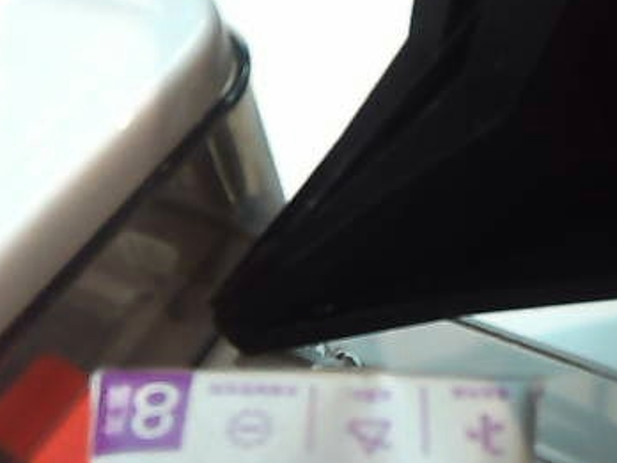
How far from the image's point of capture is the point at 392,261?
0.133 meters

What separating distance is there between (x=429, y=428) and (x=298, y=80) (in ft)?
0.976

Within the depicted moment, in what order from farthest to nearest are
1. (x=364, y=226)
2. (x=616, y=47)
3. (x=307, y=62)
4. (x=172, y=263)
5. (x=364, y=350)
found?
(x=307, y=62), (x=364, y=350), (x=172, y=263), (x=364, y=226), (x=616, y=47)

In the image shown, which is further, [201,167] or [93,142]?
[201,167]

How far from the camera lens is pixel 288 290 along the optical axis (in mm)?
134

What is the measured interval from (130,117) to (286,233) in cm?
3.0

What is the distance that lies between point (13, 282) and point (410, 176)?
59 millimetres

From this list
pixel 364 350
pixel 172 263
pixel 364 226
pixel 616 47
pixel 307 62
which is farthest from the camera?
pixel 307 62

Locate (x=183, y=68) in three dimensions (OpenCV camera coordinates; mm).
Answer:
(-19, -25, 130)

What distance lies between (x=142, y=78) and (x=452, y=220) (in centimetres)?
5.2

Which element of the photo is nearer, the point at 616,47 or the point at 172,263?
the point at 616,47

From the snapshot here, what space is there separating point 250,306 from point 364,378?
0.051 m

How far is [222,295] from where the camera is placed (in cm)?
14.0

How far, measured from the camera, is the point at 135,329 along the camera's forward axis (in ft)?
0.496

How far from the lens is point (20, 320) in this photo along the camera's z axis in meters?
0.125

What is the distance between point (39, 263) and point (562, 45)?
8.0cm

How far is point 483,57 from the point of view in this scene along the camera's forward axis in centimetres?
12.0

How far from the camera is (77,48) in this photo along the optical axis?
0.436ft

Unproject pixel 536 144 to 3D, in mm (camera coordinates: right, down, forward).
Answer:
(33, -13, 114)

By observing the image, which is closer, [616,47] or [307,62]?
[616,47]

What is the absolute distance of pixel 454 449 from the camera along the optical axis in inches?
3.24

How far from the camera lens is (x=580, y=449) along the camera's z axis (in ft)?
0.750

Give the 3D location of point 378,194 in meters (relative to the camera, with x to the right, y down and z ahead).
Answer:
(0.011, -0.006, 0.124)
